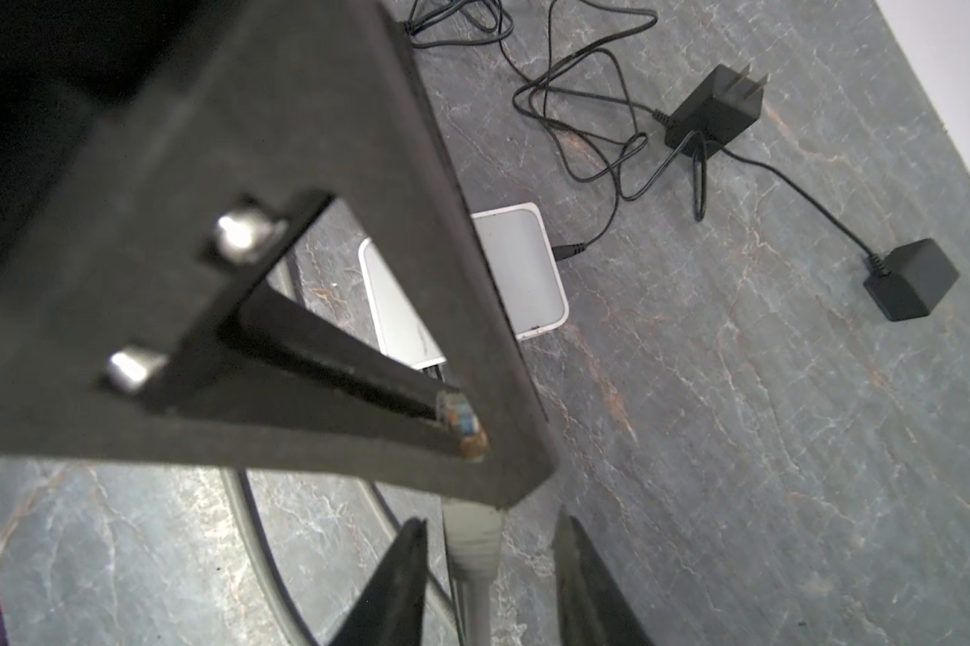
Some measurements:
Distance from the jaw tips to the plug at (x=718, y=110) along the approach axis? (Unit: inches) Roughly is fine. The plug at (x=718, y=110) is 9 inches ahead.
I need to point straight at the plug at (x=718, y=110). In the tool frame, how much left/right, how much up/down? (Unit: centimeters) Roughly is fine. The sideways and vertical offset from the gripper's axis to the plug at (x=718, y=110) is 15 centimeters to the right and 8 centimeters up.
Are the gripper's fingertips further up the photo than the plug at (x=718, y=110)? No.
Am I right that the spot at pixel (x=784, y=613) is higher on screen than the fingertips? No.
